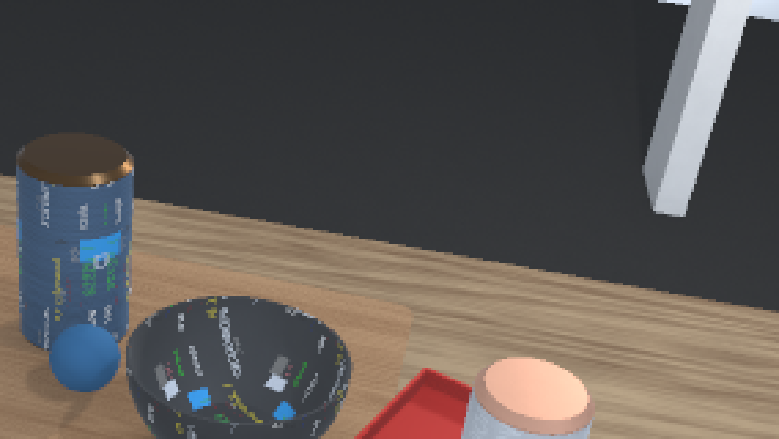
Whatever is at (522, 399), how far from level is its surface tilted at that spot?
~1°

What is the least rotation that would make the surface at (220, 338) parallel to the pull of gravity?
~21°

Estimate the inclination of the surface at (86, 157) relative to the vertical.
~90°

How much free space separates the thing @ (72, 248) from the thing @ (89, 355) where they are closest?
~0.7cm

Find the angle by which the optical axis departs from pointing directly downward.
~64°

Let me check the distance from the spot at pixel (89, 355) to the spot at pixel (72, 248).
~6.2cm

